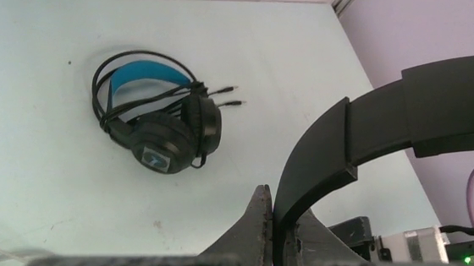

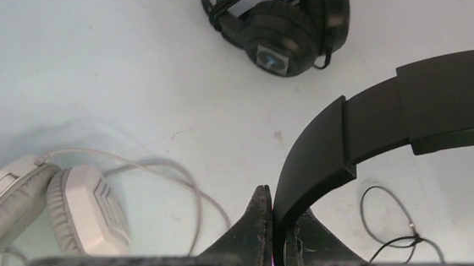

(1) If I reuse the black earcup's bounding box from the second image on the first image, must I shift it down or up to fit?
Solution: down
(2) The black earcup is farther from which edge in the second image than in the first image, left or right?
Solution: left
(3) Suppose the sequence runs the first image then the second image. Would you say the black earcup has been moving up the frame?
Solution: yes
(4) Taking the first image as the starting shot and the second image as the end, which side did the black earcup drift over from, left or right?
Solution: left
